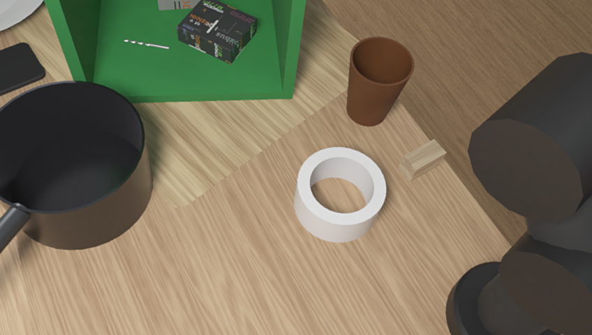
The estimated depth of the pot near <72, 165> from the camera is 27.5in.
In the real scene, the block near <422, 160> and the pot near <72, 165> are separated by 16.9in, point to point.
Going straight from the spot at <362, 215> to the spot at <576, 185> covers 11.5in.
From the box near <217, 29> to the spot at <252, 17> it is 2.1in.
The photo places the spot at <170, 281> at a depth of 25.2in.
